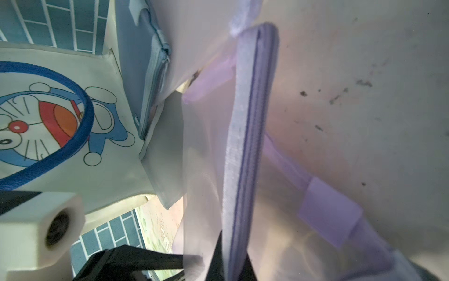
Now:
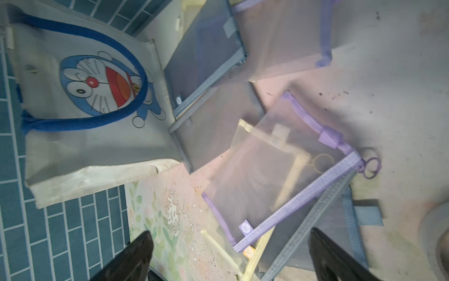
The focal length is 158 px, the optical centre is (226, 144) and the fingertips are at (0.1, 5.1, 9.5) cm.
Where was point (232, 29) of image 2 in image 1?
[136, 12]
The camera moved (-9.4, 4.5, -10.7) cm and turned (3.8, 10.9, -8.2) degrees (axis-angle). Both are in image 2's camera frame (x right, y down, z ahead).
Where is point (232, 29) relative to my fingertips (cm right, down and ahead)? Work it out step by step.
Match in image 1: (136, 12)
Lens distortion: small
Corrected for the turn = (136, 12) rotated by (-3.8, -10.9, 8.2) degrees = (120, 0)
Shift in x = 120 - 232 = -112 px
Pixels from centre = 120 - 226 = -106 px
Depth = (focal length * move right - pixels from centre * move ahead) / shift = (158 * (-9.4) - (-106) * (-10.7)) / (-112) = (-1485.2 - 1134.2) / (-112) = -2619.4 / (-112) = 23.4 cm
Right of the camera ≈ 0.9 cm
Down from the camera ≈ -15.9 cm
Offset = (right, down, depth) - fingertips = (0.9, -15.9, 23.4) - (0.1, 5.1, 9.5) = (0.8, -21.0, 13.9) cm
Between the fingers? no
